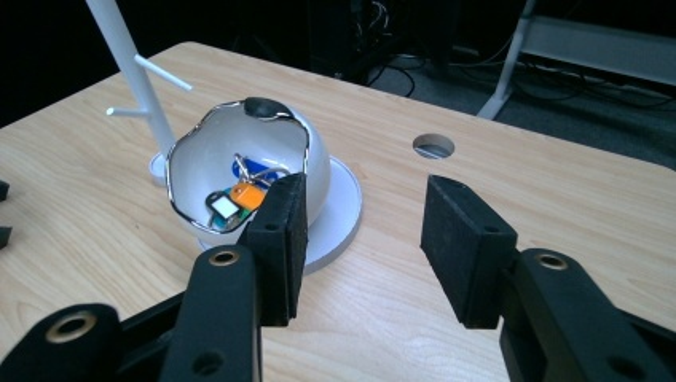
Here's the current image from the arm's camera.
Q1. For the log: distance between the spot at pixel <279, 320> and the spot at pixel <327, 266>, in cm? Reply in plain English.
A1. I get 22.8 cm.

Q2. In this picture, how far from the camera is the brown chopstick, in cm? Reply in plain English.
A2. I can't answer that: there isn't a brown chopstick in the photo.

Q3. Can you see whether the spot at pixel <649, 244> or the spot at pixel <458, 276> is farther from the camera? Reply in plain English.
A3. The spot at pixel <649, 244> is further away.

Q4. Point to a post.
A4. <126, 54>

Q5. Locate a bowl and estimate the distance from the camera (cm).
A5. <319, 169>, 26.8 cm

